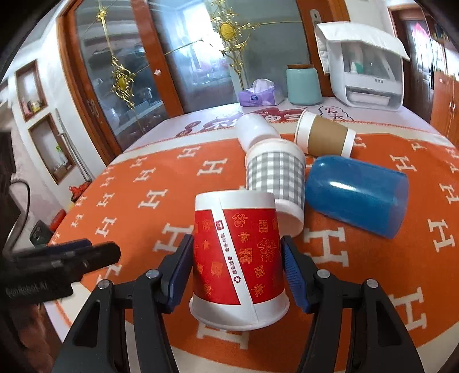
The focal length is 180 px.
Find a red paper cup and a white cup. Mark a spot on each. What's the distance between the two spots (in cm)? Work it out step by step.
Red paper cup: pixel (238, 258), depth ~ 8.8 cm
White cup: pixel (255, 129), depth ~ 27.7 cm
Offset across the image ~ 14.8 cm
Depth offset = 27.7 - 8.8 = 18.9 cm
Straight-line distance = sqrt(offset across the image**2 + depth offset**2) = sqrt(14.8**2 + 18.9**2) = 24.0 cm
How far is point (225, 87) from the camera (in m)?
0.686
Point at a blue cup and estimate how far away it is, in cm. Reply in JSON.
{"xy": [356, 192], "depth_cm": 13.9}
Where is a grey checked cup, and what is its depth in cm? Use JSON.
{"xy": [277, 178], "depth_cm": 15.9}
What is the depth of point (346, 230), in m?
0.165
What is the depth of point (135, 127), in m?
1.136
